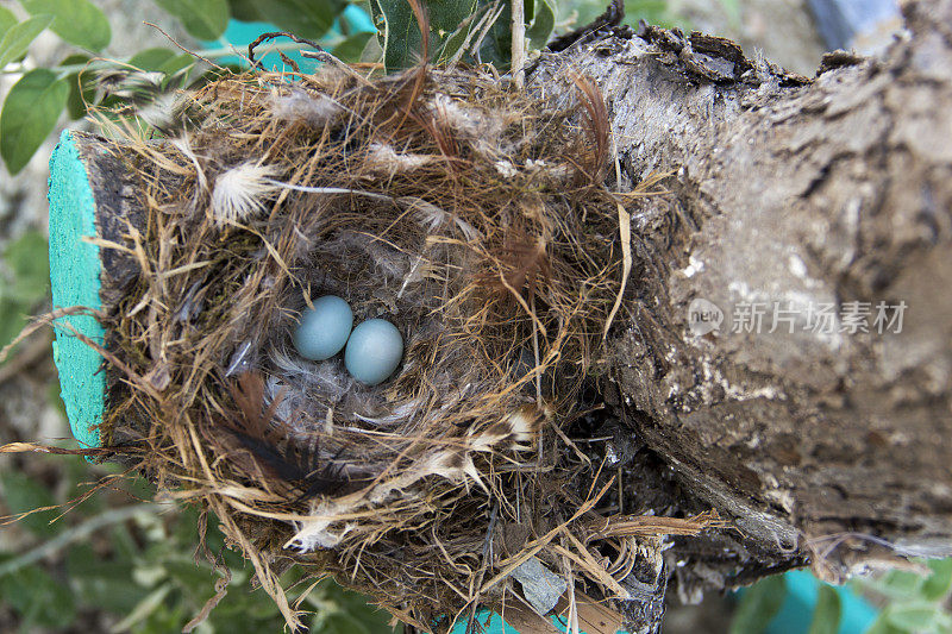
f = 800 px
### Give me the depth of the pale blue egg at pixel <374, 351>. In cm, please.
22.2cm.

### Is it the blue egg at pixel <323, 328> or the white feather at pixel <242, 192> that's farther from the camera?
That's the blue egg.

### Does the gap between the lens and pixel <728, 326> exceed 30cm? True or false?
false

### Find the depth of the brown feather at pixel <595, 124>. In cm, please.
About 17.6cm from the camera.

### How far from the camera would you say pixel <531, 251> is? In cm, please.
17.3cm or so.

